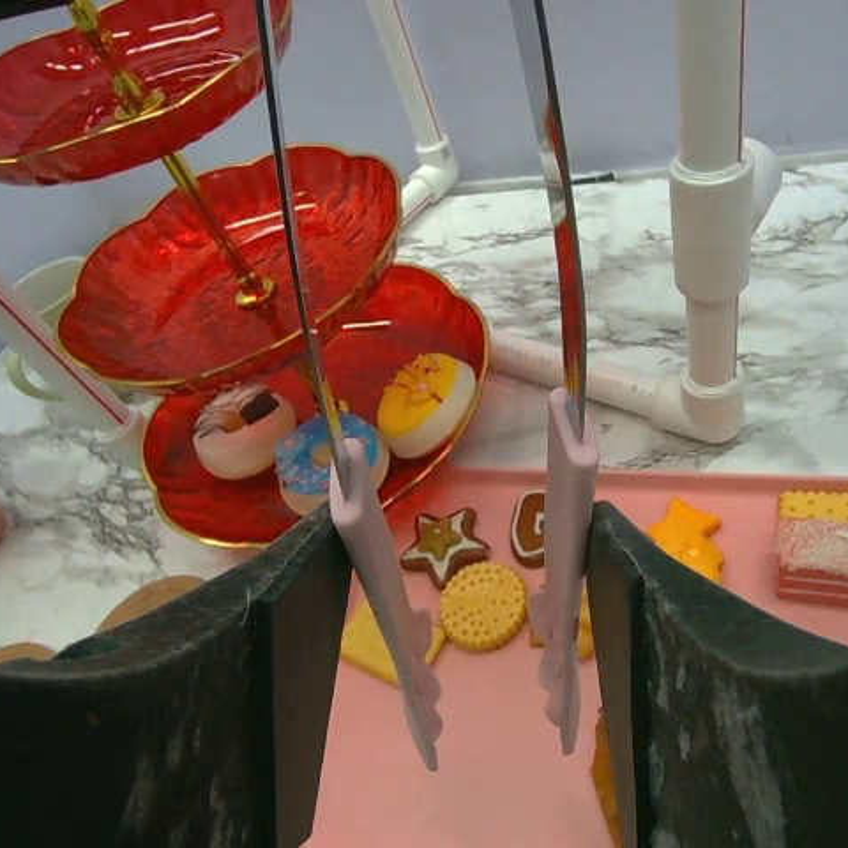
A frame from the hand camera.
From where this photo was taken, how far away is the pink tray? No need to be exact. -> about 14 inches
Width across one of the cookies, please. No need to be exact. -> about 2 inches
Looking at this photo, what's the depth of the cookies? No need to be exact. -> about 14 inches
